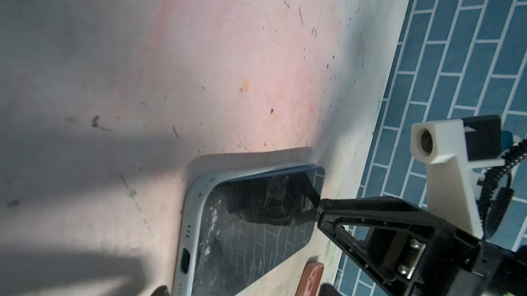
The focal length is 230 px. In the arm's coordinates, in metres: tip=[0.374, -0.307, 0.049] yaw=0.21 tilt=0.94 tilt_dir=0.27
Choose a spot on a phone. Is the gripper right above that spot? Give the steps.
Phone: at (246, 226)
Where the gripper would land: (199, 266)
Gap right in the image ~ 0.034 m
Gap up in the image ~ 0.000 m
Image right, in the arm's axes = (cos(yaw), sin(yaw)) = (cos(0.21), sin(0.21)) = (0.978, 0.208)
Image up, in the arm's axes = (-sin(yaw), cos(yaw)) = (-0.208, 0.978)
Move = gap right * image right + gap up * image up = 0.034 * (0.978, 0.208) + 0.000 * (-0.208, 0.978) = (0.033, 0.007) m
Goal = tip + move = (0.374, -0.307) + (0.033, 0.007) = (0.407, -0.300) m
Length of the move = sqrt(0.033**2 + 0.007**2) = 0.034 m
Lined up (within 0.02 m)? 0.034 >= 0.02, so no
